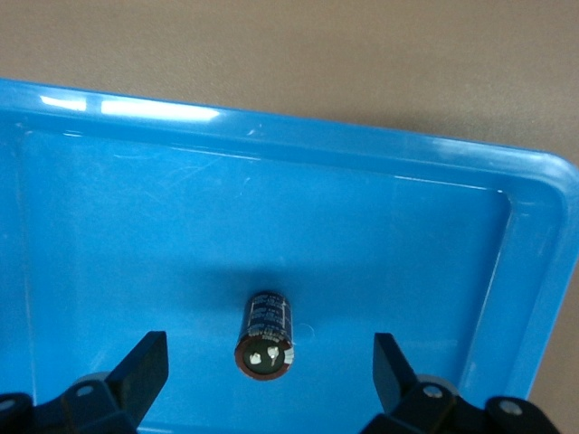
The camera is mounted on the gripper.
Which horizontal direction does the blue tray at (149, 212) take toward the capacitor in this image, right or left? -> Right.
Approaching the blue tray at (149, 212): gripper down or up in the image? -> Up.
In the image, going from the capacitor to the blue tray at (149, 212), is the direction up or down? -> Up.
